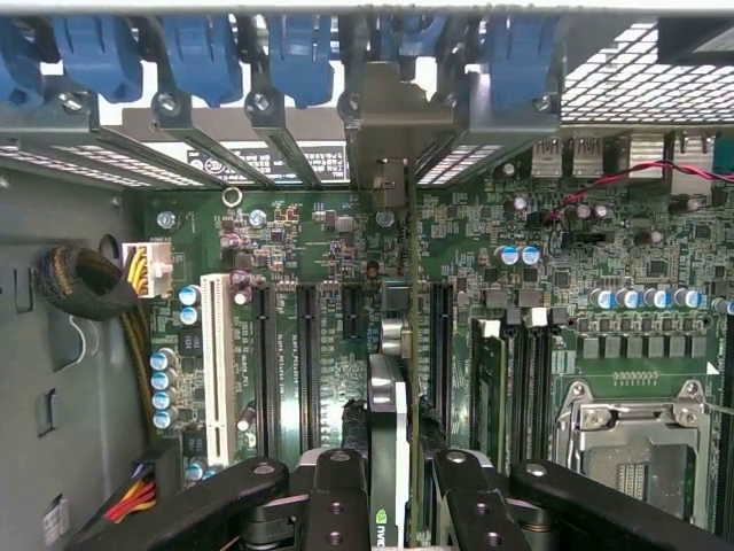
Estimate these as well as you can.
Question: I'd like the distance from the camera to the spot at pixel 209,157.
Answer: 146 mm

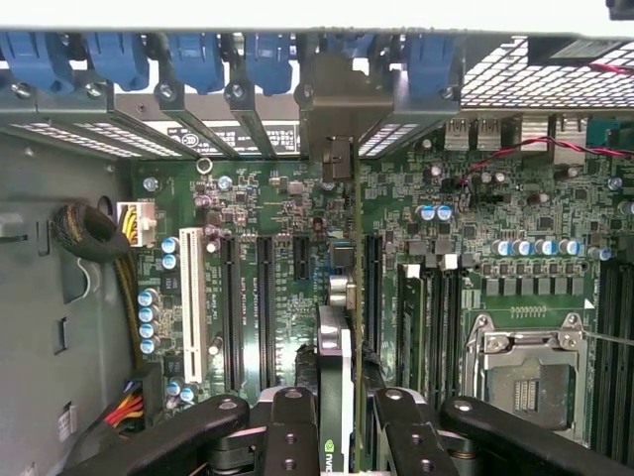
Question: I'd like the distance from the camera to the spot at pixel 436,72.
Answer: 103 mm

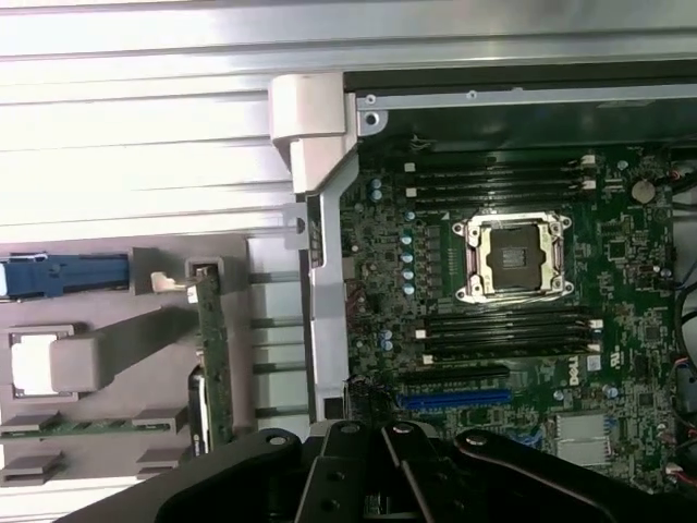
Question: I'd like the distance from the camera to the spot at pixel 584,32.
Answer: 371 mm

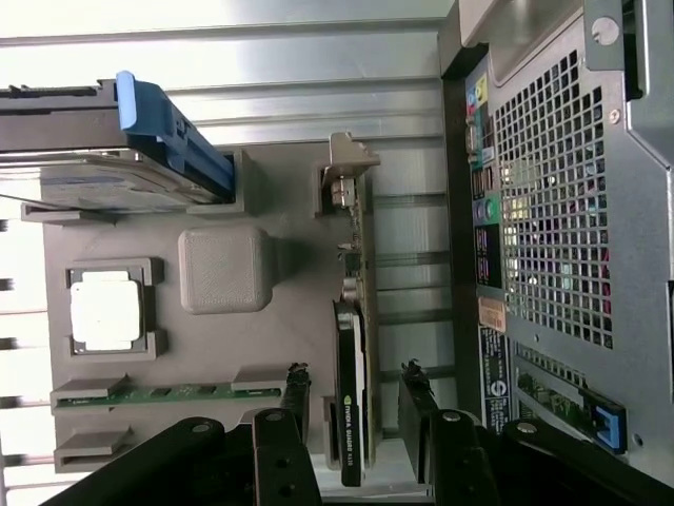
Question: I'd like the distance from the camera to the spot at pixel 130,30.
Answer: 277 mm

